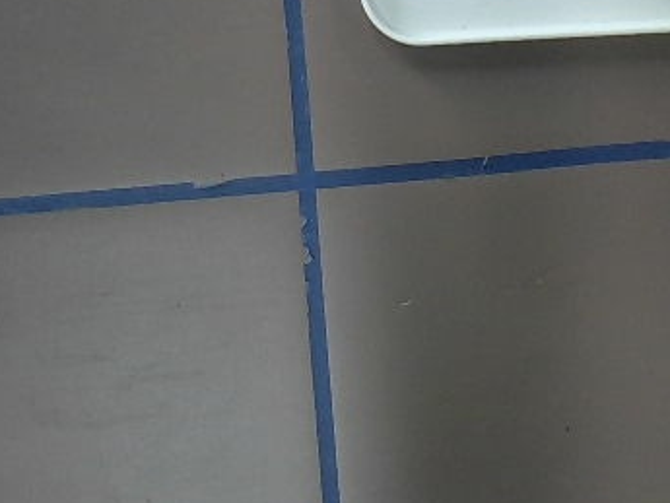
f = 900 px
<question>Tell me the distance between the spot at pixel (x=540, y=189) and the spot at pixel (x=459, y=397).
[A] 249 millimeters
[B] 126 millimeters
[C] 177 millimeters</question>
<answer>[B]</answer>
<question>What's the z-distance of the spot at pixel (x=540, y=189) from the camera?
[A] 271 millimeters
[B] 507 millimeters</question>
<answer>[B]</answer>
<question>What's the depth to the spot at pixel (x=459, y=397)?
[A] 514 millimeters
[B] 991 millimeters</question>
<answer>[A]</answer>
